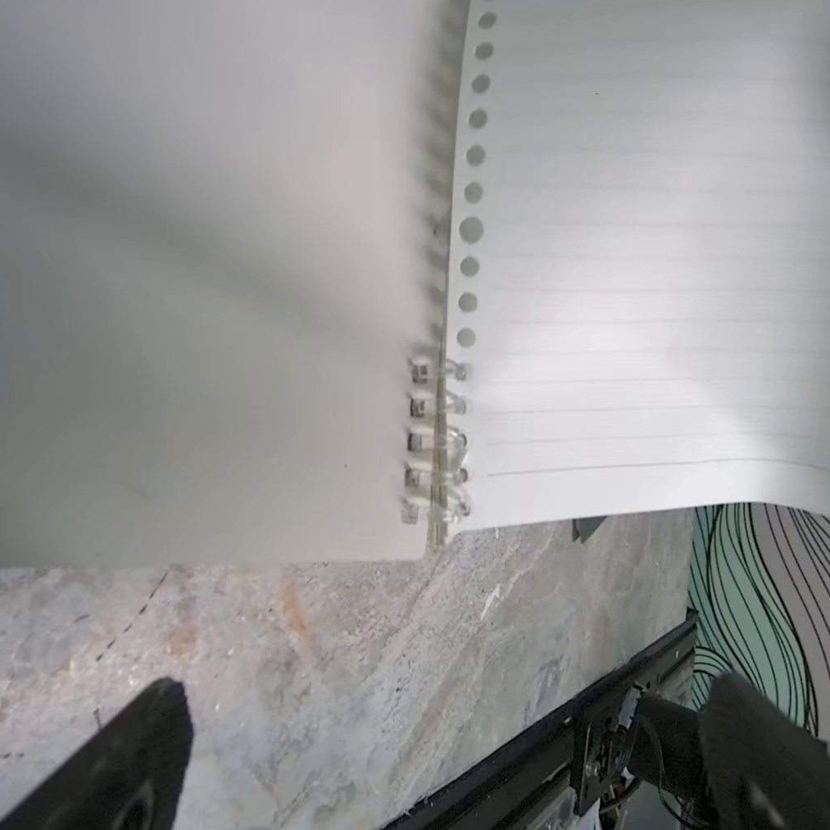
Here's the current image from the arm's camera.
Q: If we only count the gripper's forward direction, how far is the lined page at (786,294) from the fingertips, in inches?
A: 3.6 inches
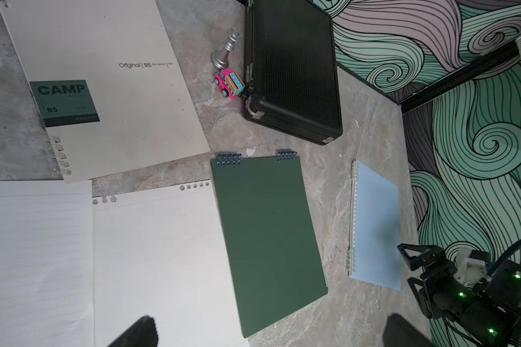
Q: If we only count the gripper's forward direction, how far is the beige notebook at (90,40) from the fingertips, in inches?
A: 12.1 inches
